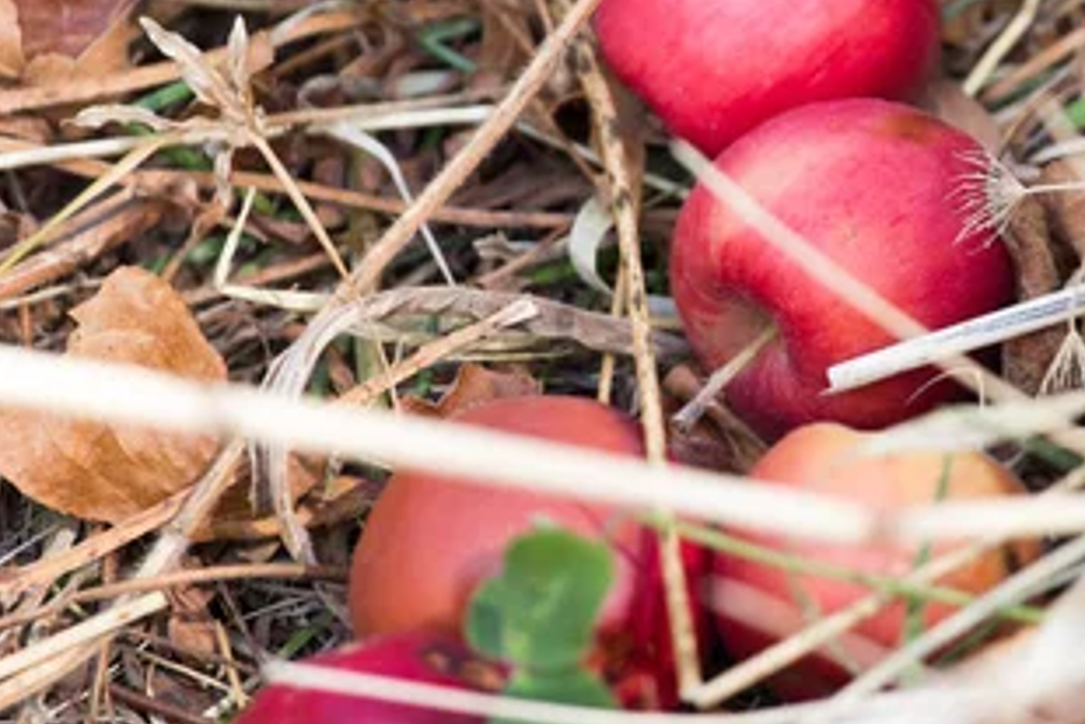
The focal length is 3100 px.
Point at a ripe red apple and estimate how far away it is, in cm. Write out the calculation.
Pixel: (862, 229)
Edge pixels: (726, 396), (960, 134)
Span in pixels = √((960 − 726)² + (396 − 134)²) = 351 px
True span ≈ 6.8 cm
Distance = focal length × true span / span in pixels = 3100 × 6.8 / 351 = 60.1 cm
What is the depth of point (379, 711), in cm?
51.0
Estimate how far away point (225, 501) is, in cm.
60.0
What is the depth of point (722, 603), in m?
0.549
